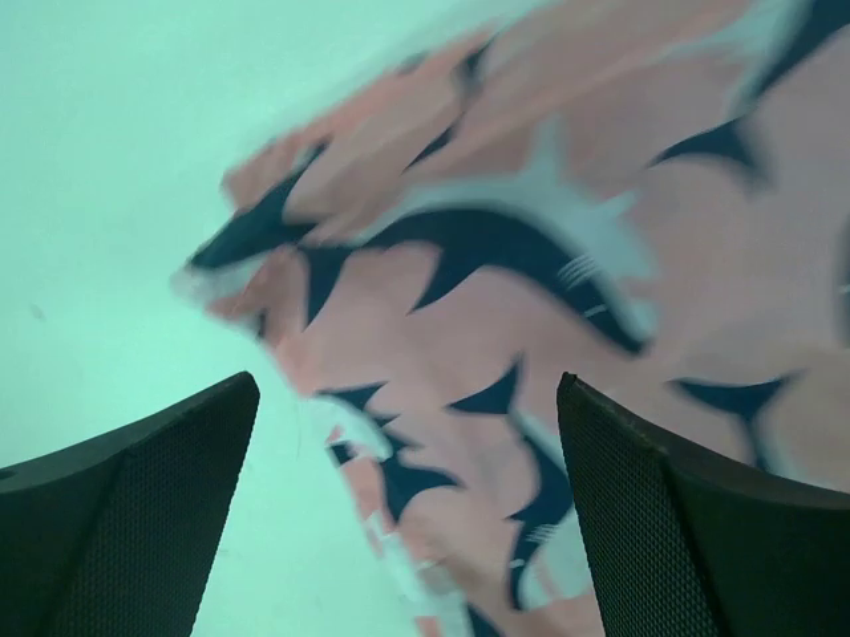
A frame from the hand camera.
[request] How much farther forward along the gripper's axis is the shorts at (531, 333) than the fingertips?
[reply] Close to 0.053 meters.
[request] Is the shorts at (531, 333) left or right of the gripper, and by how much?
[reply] It's 0.051 meters right.
